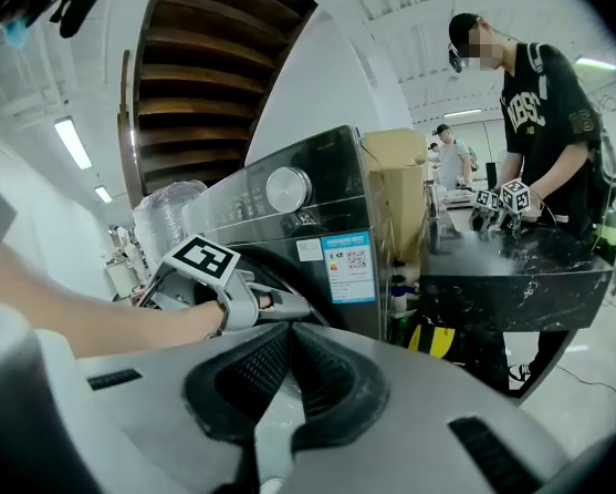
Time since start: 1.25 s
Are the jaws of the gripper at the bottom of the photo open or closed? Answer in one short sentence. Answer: The gripper's jaws are closed.
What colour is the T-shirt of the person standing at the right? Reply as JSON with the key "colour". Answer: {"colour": "black"}
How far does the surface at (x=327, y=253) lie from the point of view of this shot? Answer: 244 mm
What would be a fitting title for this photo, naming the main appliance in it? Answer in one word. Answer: Washer
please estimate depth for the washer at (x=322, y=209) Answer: 227 mm
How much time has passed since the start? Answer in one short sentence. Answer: 1.25 s has passed since the start.
